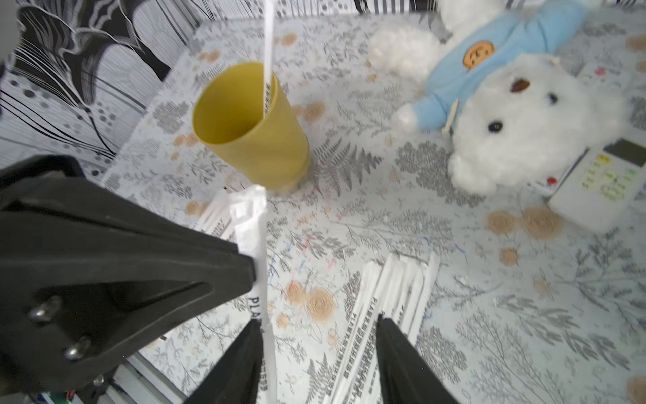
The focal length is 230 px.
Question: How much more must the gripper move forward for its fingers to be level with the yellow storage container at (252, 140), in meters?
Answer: Along the tool axis, the yellow storage container at (252, 140) sits beyond the tool tip by 0.186 meters.

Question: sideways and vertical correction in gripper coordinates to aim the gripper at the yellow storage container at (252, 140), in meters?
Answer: In the end effector's frame, pointing the fingers straight at the yellow storage container at (252, 140) calls for a shift of 0.076 meters to the left and 0.033 meters up.

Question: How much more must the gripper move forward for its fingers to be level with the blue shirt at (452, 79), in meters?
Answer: Along the tool axis, the blue shirt at (452, 79) sits beyond the tool tip by 0.257 meters.

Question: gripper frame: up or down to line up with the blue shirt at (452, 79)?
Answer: To aim directly at the blue shirt at (452, 79), the end effector must shift, in its own frame, up.

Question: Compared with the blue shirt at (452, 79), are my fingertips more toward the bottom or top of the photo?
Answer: The fingertips are closer to the bottom edge than the blue shirt at (452, 79).

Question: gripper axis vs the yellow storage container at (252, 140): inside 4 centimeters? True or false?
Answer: False.

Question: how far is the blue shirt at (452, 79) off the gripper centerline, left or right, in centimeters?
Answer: The lateral shift required before the jaws line up with the blue shirt at (452, 79) is 16.4 centimeters to the right.

